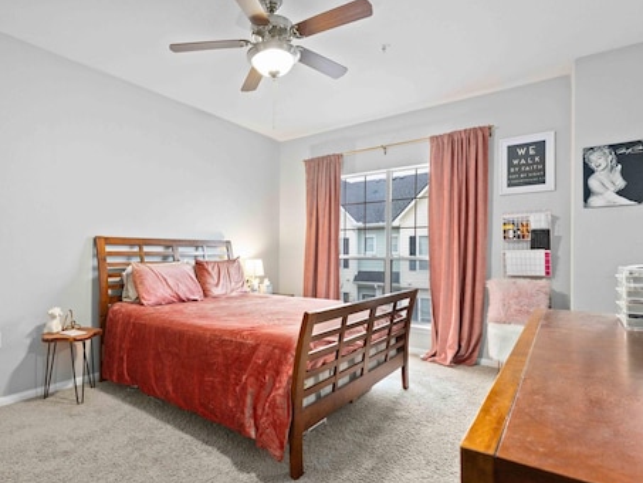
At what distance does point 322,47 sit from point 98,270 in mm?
2689

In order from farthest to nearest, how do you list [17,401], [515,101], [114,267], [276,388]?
1. [515,101]
2. [114,267]
3. [17,401]
4. [276,388]

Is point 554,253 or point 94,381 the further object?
point 554,253

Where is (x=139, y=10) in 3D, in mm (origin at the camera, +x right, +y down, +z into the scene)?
(-1228, -1542, 2419)

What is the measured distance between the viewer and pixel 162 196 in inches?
149

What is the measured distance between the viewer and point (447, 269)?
158 inches

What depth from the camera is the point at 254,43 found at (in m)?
2.34

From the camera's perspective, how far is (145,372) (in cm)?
262

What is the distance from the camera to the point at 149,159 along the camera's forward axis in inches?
144

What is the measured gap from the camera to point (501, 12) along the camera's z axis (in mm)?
2689

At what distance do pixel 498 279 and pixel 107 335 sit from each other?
3.71 meters

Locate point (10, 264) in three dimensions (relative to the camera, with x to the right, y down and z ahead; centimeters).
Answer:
(-240, 18, 260)

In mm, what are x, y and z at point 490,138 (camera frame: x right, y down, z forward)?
(1668, -1022, 3959)

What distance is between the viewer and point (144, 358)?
2637 mm

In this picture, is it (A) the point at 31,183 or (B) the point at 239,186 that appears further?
(B) the point at 239,186

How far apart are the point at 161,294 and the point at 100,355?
798mm

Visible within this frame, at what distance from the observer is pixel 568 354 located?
969 mm

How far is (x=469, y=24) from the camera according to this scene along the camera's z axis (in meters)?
2.81

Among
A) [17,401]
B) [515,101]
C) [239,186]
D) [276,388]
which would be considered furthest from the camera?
[239,186]

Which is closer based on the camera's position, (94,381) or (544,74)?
(94,381)

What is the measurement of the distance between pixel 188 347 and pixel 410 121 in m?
3.48

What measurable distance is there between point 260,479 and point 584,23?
3638 mm

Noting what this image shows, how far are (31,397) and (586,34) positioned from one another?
16.6 feet
